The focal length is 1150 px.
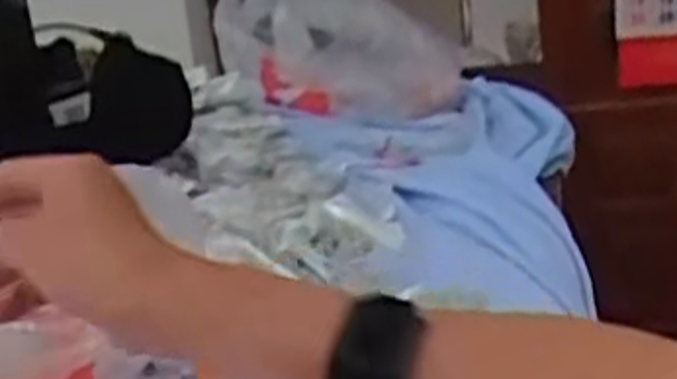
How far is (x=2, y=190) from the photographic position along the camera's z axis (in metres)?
0.569

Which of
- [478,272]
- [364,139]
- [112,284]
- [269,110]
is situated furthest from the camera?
[269,110]

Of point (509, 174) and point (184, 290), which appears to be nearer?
point (184, 290)

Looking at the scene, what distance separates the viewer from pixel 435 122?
1.382 meters

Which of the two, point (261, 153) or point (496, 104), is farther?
point (496, 104)

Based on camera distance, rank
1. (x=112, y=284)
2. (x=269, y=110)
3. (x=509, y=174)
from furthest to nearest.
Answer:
(x=269, y=110) → (x=509, y=174) → (x=112, y=284)

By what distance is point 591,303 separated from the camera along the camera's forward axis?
102.9 cm

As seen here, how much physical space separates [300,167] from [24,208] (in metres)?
0.660

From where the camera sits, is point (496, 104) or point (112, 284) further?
point (496, 104)

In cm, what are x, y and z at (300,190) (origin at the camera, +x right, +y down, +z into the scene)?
(-3.8, 0.1, 115.5)

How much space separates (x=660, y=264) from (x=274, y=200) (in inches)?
34.96

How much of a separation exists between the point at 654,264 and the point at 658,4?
49.2 centimetres

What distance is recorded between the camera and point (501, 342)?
0.483 meters

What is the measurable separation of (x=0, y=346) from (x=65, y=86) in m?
0.804

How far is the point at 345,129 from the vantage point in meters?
1.347

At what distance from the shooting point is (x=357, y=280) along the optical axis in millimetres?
1021

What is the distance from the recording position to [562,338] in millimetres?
485

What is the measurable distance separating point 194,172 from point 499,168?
1.074ft

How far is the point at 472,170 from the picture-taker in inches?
45.87

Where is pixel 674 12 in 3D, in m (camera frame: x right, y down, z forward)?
(0.587, -0.310, 2.016)

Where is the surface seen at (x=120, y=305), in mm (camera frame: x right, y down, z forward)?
(-92, 49, 487)

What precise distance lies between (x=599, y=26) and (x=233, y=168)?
1024mm

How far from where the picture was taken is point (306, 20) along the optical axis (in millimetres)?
1456
